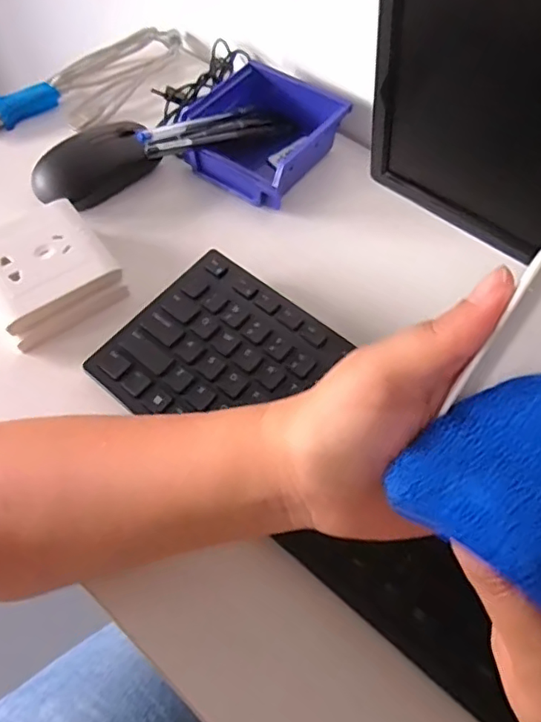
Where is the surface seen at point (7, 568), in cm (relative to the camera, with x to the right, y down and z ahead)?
(-12.5, 9.8, 27.6)

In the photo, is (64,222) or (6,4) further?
(6,4)

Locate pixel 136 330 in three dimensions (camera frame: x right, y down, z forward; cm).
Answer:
(-9.0, -2.1, 38.2)

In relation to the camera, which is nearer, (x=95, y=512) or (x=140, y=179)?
(x=95, y=512)

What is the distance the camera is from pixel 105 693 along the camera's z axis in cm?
45.2

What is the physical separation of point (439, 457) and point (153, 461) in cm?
12.3

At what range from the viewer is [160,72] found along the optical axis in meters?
0.542

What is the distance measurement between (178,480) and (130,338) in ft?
0.524

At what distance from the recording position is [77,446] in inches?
10.76

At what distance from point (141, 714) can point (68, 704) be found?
57 mm

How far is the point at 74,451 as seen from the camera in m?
0.271

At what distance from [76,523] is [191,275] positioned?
199 millimetres

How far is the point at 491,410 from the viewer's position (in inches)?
7.89

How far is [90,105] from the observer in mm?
507

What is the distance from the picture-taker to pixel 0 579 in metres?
0.281

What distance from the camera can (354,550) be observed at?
31.1cm

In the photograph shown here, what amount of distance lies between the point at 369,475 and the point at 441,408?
3.6 centimetres

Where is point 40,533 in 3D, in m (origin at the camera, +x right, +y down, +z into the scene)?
(-0.102, 0.076, 0.258)

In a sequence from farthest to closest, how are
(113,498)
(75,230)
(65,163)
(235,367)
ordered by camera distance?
1. (65,163)
2. (75,230)
3. (235,367)
4. (113,498)

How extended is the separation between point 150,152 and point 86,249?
0.314 ft

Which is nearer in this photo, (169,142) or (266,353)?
(266,353)

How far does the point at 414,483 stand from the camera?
0.201 meters

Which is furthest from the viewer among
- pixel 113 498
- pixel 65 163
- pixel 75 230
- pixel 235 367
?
pixel 65 163
